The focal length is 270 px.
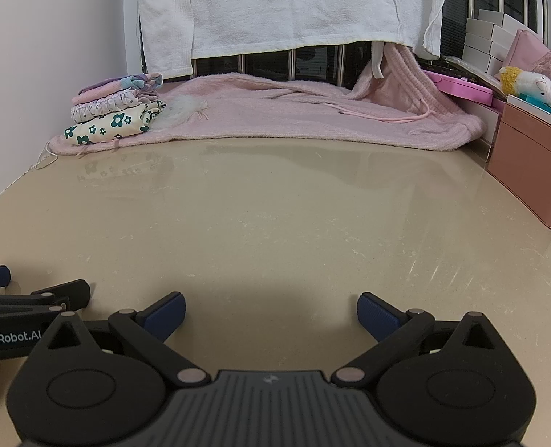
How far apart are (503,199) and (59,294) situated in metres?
0.467

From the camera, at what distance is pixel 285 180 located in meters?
0.285

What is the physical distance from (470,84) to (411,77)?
13.2 cm

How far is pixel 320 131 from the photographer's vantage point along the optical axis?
0.400 metres

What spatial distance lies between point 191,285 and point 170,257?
0.034 meters

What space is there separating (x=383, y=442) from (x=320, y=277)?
0.466 ft

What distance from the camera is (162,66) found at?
52.9 cm

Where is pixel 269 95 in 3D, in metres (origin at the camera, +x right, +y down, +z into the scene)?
(-0.013, -0.286, 0.562)

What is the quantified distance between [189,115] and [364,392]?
46.7 centimetres

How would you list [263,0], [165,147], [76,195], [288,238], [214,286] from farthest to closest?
[263,0] → [165,147] → [76,195] → [288,238] → [214,286]

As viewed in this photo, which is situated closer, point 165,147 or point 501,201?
point 501,201

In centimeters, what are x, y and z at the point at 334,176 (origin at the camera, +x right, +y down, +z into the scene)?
(6.5, -5.2, 29.5)

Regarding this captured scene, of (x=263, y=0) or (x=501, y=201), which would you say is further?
(x=263, y=0)

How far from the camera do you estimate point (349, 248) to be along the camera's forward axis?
198mm

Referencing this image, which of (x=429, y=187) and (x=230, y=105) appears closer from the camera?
(x=429, y=187)

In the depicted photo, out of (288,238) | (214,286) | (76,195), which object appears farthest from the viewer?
(76,195)

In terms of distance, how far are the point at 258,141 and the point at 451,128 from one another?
353 mm

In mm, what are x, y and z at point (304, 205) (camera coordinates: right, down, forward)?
(26, -16, 246)

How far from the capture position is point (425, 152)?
385 mm

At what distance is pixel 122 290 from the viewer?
0.160 metres

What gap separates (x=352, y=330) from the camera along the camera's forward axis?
142mm

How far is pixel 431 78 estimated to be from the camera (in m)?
0.452

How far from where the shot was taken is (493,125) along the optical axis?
1.198 feet
